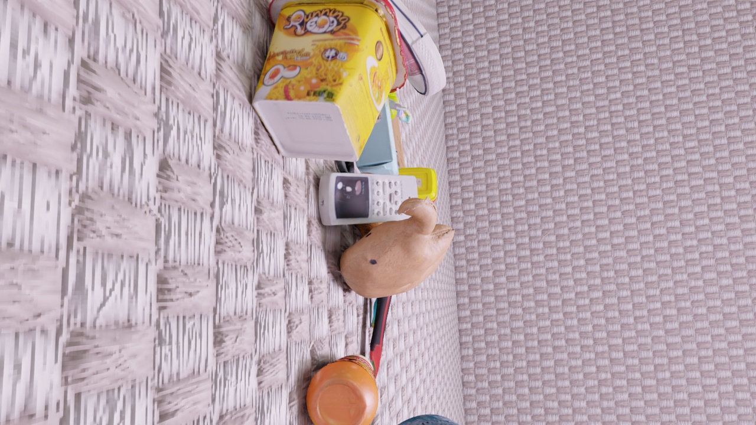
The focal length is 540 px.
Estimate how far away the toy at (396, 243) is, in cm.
63.0
